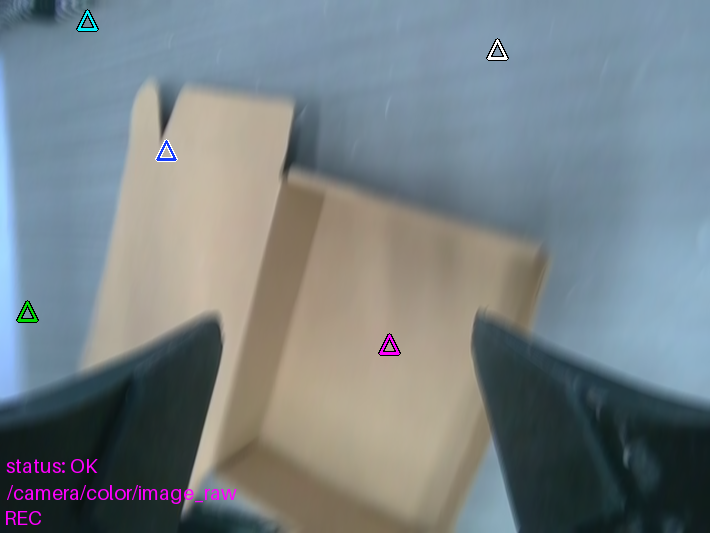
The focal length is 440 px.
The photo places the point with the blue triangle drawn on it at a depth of 16.3 inches.
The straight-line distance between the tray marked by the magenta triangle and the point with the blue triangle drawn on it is 11.0 inches.
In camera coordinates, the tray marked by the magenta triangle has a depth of 14.1 inches.
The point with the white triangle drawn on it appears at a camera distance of 12.4 inches.
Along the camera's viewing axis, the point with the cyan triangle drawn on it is 18.8 inches out.
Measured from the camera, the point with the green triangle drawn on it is 21.5 inches away.
